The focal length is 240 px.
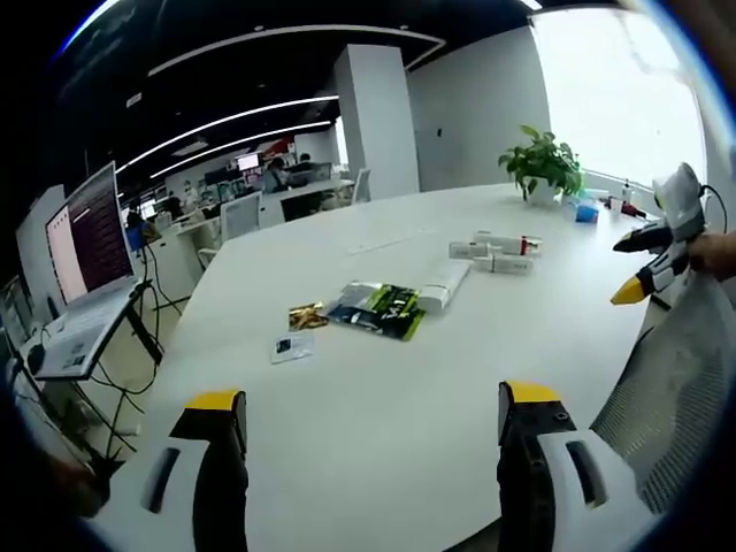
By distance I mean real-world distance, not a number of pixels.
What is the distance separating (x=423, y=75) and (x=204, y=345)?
4340 mm

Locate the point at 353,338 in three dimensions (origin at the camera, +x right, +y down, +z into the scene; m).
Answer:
(-0.026, 0.087, 0.330)

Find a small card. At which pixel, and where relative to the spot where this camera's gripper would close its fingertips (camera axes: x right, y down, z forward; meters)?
[289, 349], offset (-0.117, 0.055, 0.199)

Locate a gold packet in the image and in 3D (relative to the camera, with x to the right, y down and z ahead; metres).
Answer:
(307,317), at (-0.106, 0.069, 0.384)

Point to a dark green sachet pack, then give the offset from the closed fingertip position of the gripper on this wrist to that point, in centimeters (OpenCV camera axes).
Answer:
(380, 311), offset (1.4, 0.4, 24.8)

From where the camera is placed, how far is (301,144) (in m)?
5.059

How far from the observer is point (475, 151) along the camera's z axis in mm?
2674

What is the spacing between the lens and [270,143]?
4764 mm

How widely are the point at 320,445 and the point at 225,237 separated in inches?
67.55

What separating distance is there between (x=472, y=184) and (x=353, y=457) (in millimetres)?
3411

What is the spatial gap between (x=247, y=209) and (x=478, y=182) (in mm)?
2746

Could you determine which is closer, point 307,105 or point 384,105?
point 384,105

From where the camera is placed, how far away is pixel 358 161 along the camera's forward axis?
9.700 ft

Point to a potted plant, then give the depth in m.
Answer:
(544, 168), 0.724 m

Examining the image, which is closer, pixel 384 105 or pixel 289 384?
pixel 289 384

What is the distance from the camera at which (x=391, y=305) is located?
38.3cm

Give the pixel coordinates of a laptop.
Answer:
(82,276)

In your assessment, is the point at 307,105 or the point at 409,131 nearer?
the point at 409,131

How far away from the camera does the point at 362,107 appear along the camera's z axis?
8.223 feet

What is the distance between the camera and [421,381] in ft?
0.820

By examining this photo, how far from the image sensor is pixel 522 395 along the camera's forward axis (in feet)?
0.265

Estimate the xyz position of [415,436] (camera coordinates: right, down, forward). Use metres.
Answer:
(0.041, 0.151, 0.190)
